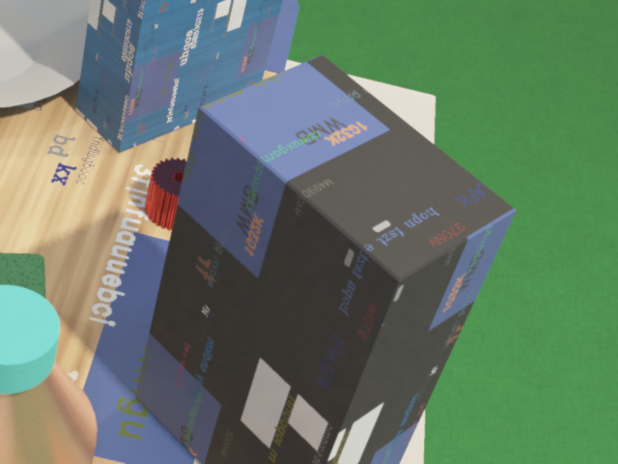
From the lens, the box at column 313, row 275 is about 45.1 cm away.
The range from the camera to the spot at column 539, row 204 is 172.1 cm.
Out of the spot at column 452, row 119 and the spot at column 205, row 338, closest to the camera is the spot at column 205, row 338.
